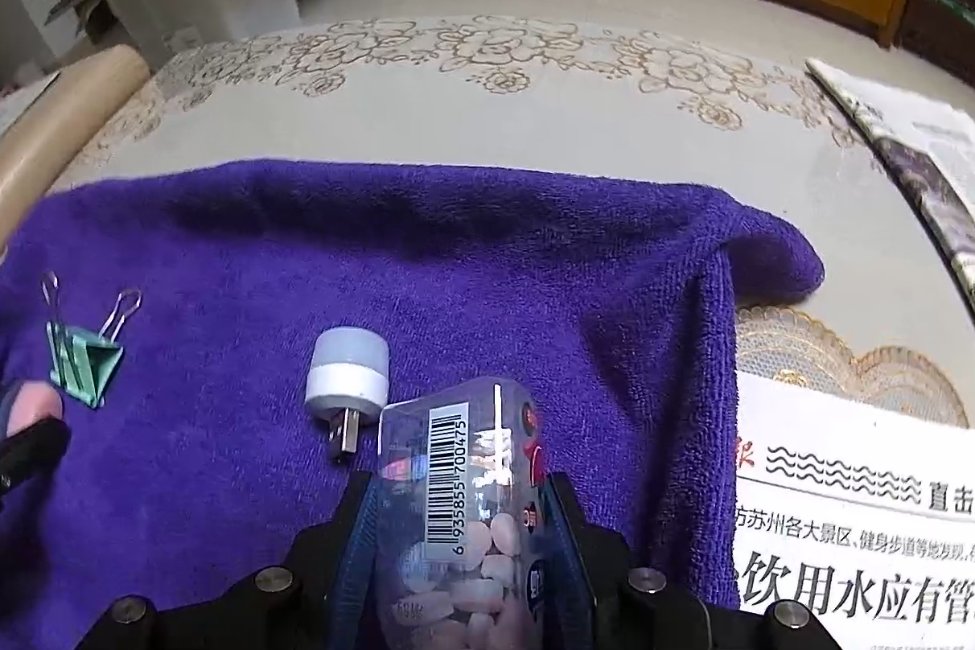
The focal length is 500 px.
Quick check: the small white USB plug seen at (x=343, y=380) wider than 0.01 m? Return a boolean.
true

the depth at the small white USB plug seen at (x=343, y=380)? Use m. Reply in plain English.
Along the camera's viewing axis, the small white USB plug seen at (x=343, y=380) is 0.126 m out.

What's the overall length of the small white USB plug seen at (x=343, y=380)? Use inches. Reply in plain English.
At full length, the small white USB plug seen at (x=343, y=380) measures close to 1.4 in.

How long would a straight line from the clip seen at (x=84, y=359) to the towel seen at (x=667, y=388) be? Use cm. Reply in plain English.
A string stretched from the clip seen at (x=84, y=359) to the towel seen at (x=667, y=388) would measure 20.3 cm.

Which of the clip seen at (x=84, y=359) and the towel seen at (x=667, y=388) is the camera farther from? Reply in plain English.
Of the clip seen at (x=84, y=359) and the towel seen at (x=667, y=388), the one farther from the camera is the clip.

